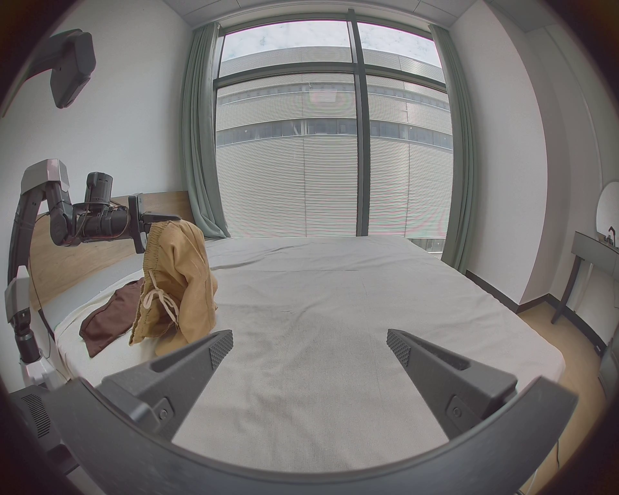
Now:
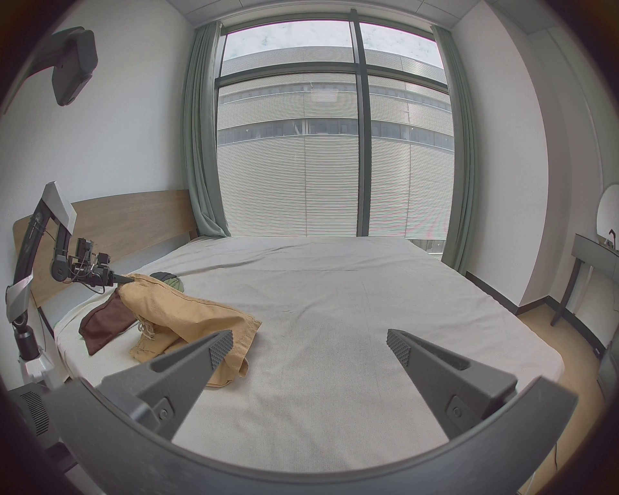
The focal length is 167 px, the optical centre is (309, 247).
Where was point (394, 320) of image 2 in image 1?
[394, 320]
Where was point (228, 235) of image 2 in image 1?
[228, 236]
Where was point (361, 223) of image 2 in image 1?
[360, 223]
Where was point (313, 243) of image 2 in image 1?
[313, 243]
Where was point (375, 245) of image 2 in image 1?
[375, 245]
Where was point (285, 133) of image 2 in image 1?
[284, 134]
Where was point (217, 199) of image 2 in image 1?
[216, 201]
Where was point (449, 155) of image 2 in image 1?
[448, 154]
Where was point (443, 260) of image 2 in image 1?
[443, 259]
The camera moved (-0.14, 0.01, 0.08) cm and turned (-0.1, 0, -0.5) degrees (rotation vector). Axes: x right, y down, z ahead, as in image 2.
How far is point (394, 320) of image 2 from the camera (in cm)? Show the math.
Same point in image 1: (394, 320)
Lens distortion: too large to triangulate
Depth ~ 44.6 cm
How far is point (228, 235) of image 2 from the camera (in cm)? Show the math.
Same point in image 1: (228, 236)
Lens distortion: small
Corrected for the turn = (228, 236) rotated by (0.1, 0, 0.5) degrees = (228, 235)
Parallax in x = 228 - 228 = 0 px, too small to triangulate
Depth ~ 150.3 cm
